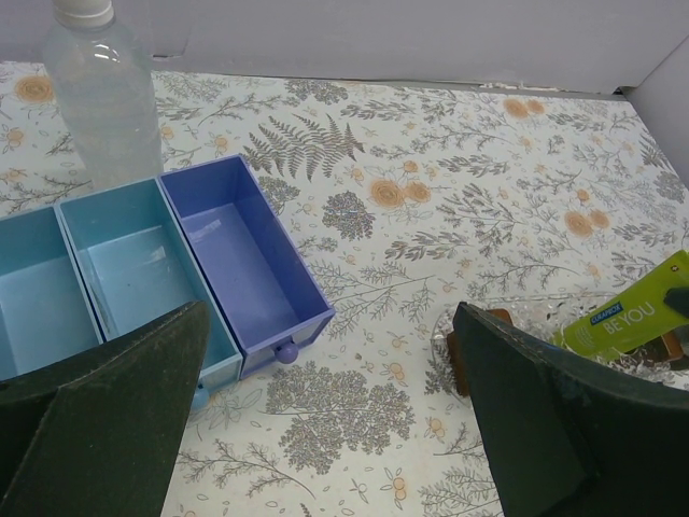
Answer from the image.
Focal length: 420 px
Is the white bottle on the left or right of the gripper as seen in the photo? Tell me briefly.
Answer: Going by the photo, left.
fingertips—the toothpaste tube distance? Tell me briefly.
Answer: Something like 27.6 centimeters.
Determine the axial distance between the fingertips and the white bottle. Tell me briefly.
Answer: Around 17.8 centimeters forward.
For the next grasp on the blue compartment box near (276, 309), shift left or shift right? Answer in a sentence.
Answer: I'd say left.
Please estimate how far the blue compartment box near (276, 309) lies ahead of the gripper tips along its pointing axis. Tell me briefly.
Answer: 13.1 centimeters along the approach axis.
